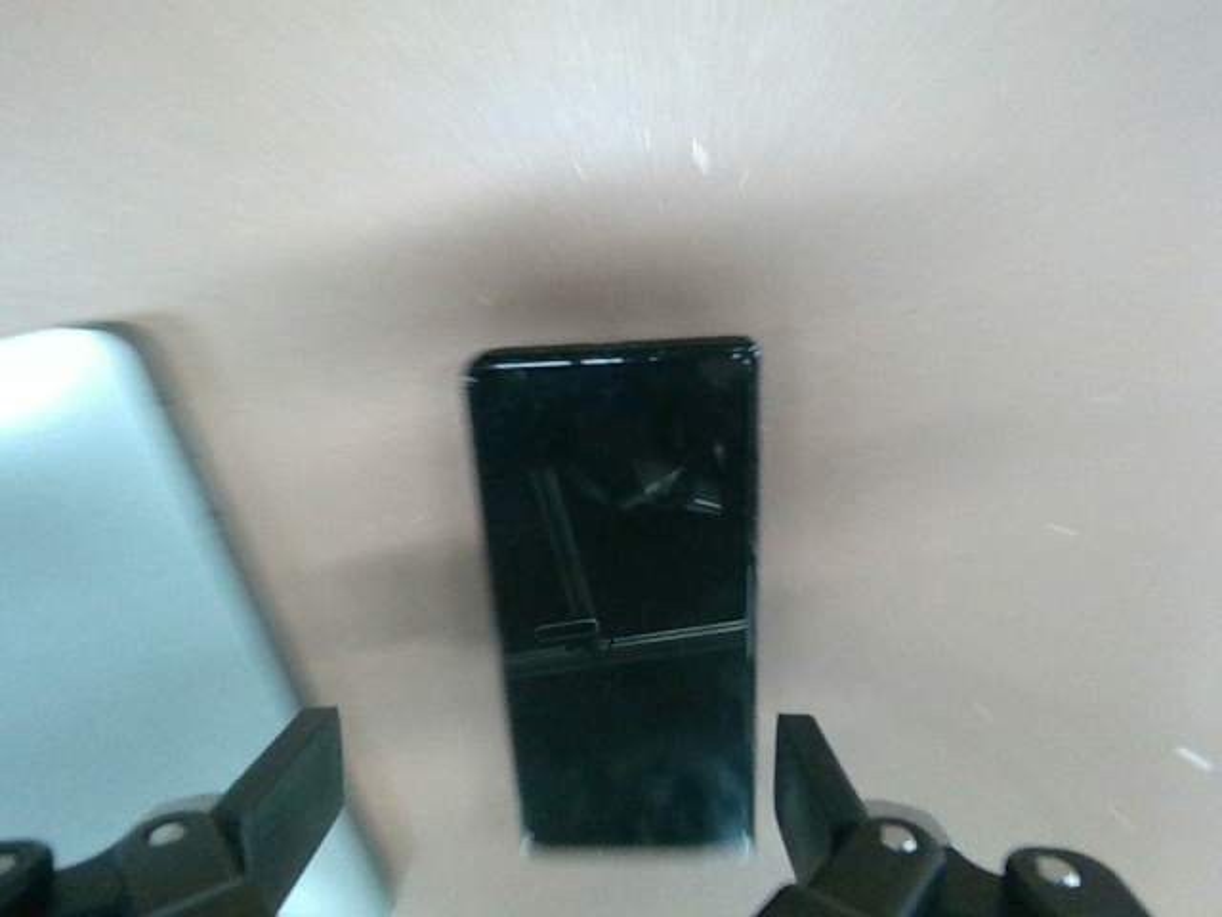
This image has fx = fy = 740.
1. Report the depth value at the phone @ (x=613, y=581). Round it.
About 18cm
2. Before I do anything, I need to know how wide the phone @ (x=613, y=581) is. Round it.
About 7cm
